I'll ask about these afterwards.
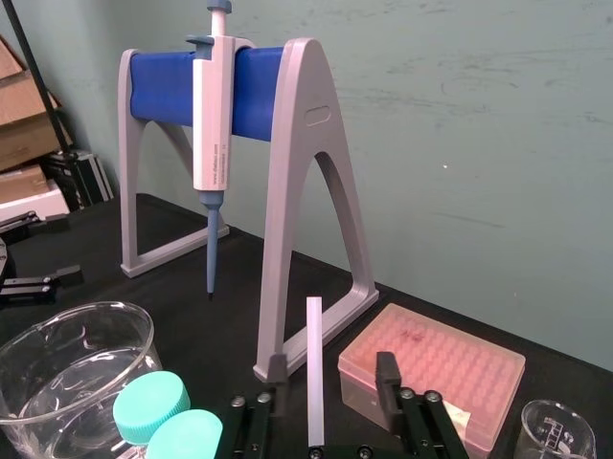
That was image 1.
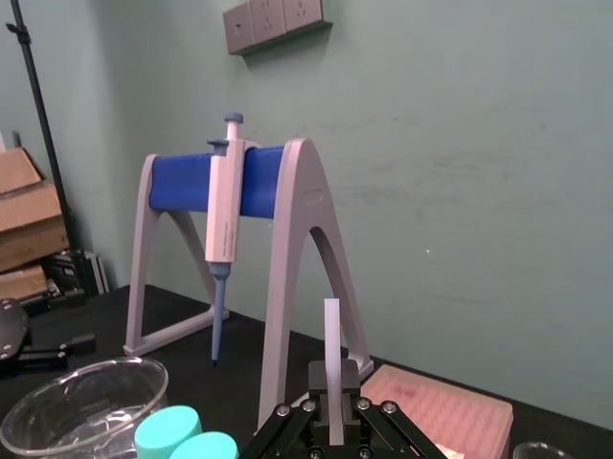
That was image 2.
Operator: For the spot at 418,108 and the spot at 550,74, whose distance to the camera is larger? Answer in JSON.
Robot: {"estimate": "spot at 418,108"}
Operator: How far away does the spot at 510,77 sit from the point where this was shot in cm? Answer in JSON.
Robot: {"estimate_cm": 54.5}
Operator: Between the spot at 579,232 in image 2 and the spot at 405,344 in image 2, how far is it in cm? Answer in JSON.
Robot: {"estimate_cm": 37.7}
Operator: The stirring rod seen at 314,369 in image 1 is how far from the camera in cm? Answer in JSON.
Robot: {"estimate_cm": 16.4}
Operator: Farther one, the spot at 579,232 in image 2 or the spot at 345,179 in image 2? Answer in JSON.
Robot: {"estimate": "spot at 345,179 in image 2"}
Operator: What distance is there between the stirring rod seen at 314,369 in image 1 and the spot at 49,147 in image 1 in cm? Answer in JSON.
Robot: {"estimate_cm": 182.3}
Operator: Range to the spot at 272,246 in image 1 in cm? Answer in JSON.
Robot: {"estimate_cm": 29.6}
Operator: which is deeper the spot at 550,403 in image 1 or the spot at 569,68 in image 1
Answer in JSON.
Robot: {"estimate": "spot at 569,68 in image 1"}
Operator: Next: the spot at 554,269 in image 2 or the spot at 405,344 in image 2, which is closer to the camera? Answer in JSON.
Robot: {"estimate": "spot at 554,269 in image 2"}
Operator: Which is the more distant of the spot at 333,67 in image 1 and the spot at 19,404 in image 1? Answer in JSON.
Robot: {"estimate": "spot at 333,67 in image 1"}
